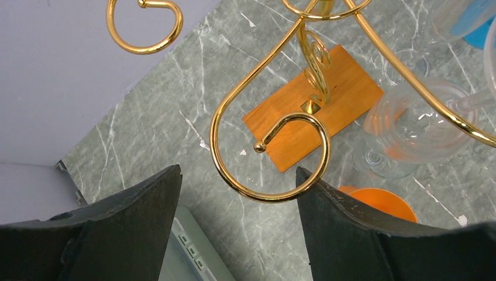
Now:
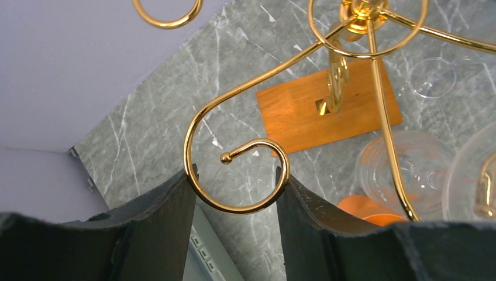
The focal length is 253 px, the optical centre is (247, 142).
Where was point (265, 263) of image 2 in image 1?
[259, 264]
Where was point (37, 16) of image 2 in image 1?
[22, 22]
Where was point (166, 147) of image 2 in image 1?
[154, 153]
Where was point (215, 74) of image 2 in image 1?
[200, 79]
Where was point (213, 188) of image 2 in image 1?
[202, 190]
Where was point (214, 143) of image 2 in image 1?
[201, 145]
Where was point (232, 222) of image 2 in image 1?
[223, 224]
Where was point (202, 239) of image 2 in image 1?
[190, 237]
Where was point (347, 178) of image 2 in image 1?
[334, 170]
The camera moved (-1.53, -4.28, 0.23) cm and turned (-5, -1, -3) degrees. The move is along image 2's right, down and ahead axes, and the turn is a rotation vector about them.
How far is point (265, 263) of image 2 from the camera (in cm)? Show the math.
Match in image 1: (259, 264)
Lens distortion: small
Corrected for the turn = (259, 264) rotated by (5, 1, 3) degrees = (257, 238)
Shift in y = 238 − 263 = -25 px
Pixels from centre = 238 − 142 = 96 px
Depth = (focal length × move down − pixels from centre × move ahead) / shift = (253 × (-4.28) − 96 × 0.23) / (-25) = (-1082.84 − 22.08) / (-25) = -1104.92 / (-25) = 44.2 cm
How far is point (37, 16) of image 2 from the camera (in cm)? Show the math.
Match in image 1: (22, 22)
Lens distortion: small
Corrected for the turn = (22, 22) rotated by (5, 1, 3) degrees = (26, -16)
Shift in y = -16 − 16 = -32 px
Pixels from centre = -16 − 142 = -158 px
Depth = (focal length × move down − pixels from centre × move ahead) / shift = (253 × (-4.28) − (-158) × 0.23) / (-32) = (-1082.84 − (-36.34)) / (-32) = -1046.5 / (-32) = 32.7 cm
